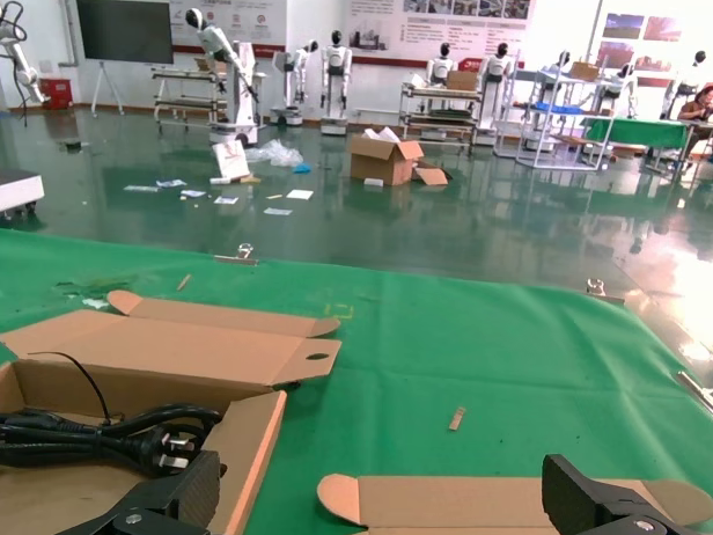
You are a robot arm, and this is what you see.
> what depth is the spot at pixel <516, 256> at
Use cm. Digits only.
285.9
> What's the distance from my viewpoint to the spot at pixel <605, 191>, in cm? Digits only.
425.9
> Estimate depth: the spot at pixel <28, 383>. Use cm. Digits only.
40.6
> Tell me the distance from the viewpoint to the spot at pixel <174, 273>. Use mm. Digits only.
698
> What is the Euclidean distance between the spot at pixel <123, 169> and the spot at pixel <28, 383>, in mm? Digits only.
4060
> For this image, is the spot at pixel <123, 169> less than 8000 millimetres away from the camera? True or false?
true
